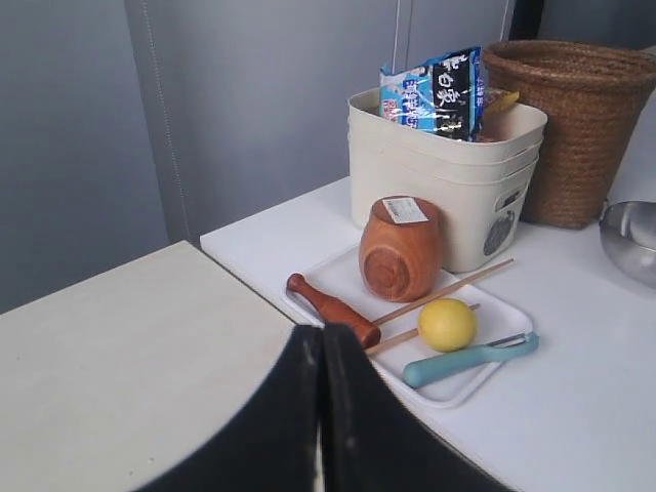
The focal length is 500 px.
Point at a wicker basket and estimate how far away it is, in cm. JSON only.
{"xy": [574, 128], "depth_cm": 66.8}
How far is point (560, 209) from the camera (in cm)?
74.0
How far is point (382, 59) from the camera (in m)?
1.421
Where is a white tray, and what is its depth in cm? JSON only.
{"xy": [490, 308], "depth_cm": 60.9}
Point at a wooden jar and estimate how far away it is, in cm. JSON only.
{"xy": [401, 249], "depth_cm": 57.5}
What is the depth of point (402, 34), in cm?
142.8
